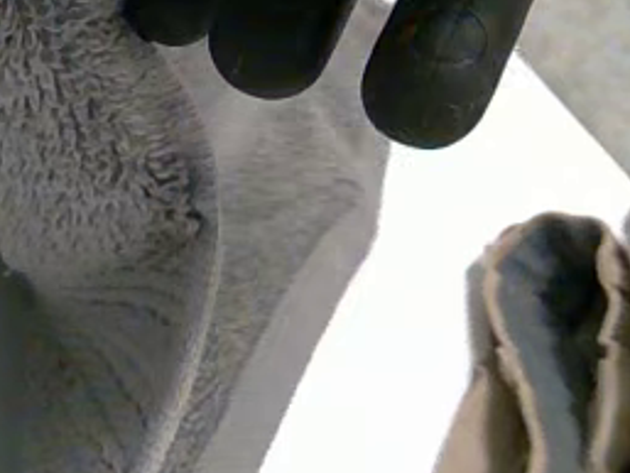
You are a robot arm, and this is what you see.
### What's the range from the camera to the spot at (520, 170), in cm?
51.5 centimeters from the camera.

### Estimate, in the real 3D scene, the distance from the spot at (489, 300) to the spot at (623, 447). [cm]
Estimated: 7.5 centimeters.

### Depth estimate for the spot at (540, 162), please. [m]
That's 0.547 meters.

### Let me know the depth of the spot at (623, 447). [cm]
About 29.7 centimeters from the camera.

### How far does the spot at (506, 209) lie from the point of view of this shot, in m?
0.462 meters from the camera.

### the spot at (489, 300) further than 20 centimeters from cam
Yep.

